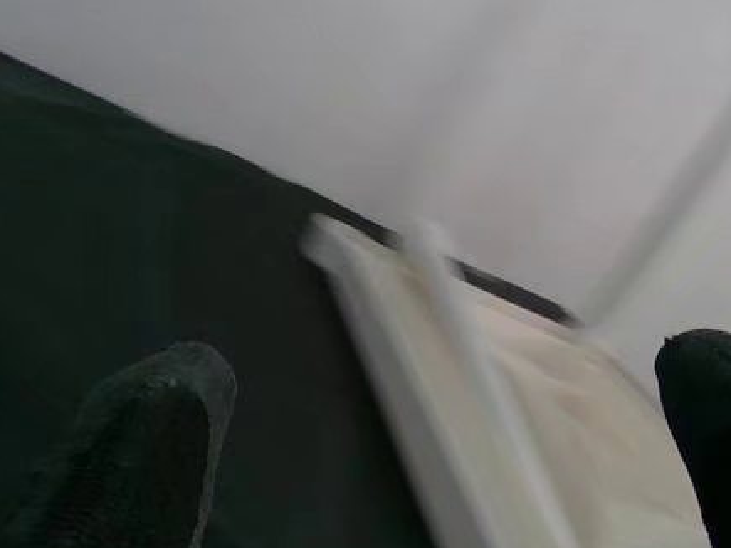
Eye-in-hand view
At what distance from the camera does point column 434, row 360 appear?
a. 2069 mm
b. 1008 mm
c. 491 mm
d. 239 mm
c
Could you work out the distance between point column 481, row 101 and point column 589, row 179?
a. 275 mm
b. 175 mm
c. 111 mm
b
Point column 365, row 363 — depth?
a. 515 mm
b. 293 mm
a
